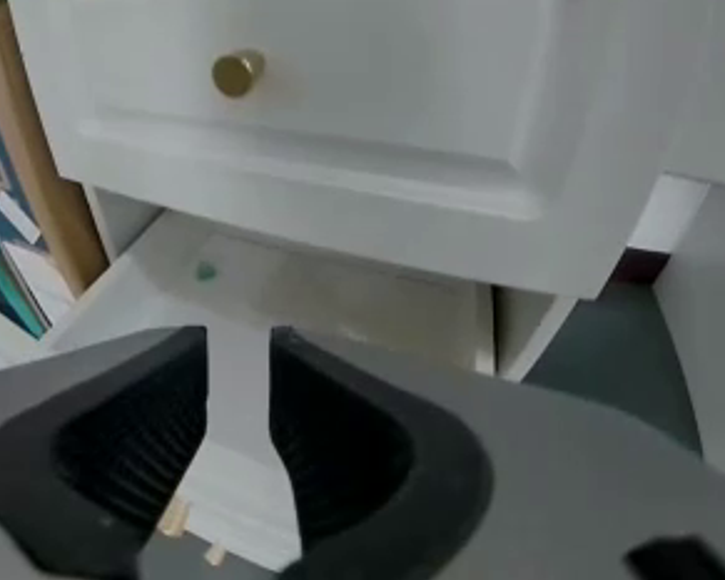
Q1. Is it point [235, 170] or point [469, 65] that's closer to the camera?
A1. Point [469, 65]

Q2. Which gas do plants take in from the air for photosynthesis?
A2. Carbon dioxide

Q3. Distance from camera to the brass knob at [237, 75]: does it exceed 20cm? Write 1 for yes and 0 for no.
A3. 0

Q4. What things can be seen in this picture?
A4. White drawers, a round knob, black gripper fingers, a small green object, books or folders

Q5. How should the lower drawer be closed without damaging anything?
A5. Push its front in slowly and evenly

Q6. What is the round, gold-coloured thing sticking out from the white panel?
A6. A drawer knob

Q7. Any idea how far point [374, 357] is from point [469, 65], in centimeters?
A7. 11.4cm

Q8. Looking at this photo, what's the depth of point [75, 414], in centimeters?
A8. 6.0cm

